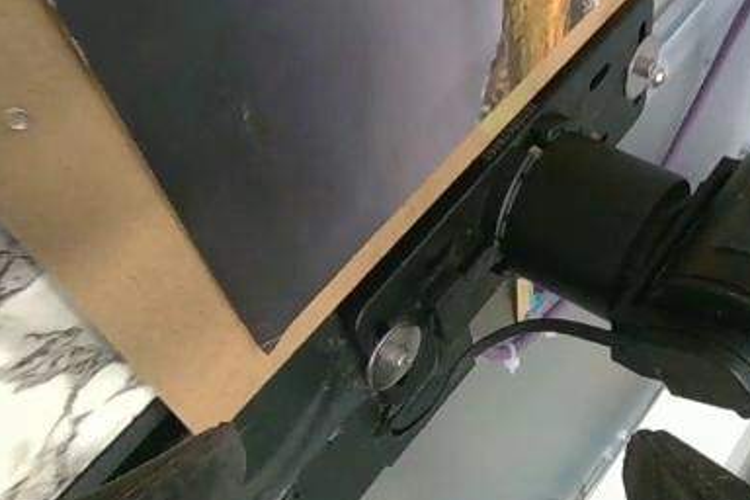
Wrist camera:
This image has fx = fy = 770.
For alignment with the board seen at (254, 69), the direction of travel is left.
